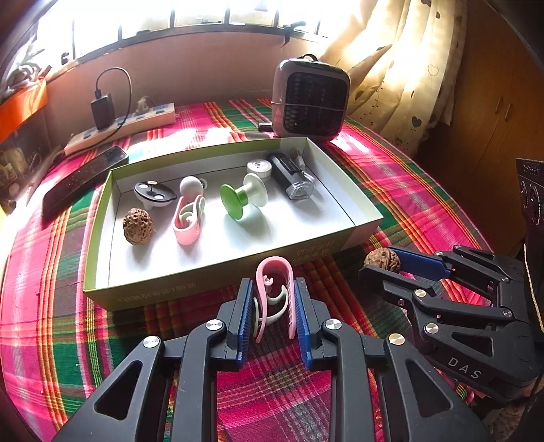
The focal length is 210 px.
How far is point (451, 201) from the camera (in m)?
0.285
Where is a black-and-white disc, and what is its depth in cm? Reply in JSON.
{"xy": [155, 193], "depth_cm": 17.6}
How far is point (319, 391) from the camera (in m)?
0.106
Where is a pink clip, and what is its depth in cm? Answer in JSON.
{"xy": [274, 289], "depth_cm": 12.3}
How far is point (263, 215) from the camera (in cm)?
19.8
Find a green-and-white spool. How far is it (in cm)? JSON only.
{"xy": [241, 197], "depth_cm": 17.6}
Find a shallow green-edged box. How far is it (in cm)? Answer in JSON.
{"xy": [214, 274], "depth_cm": 12.8}
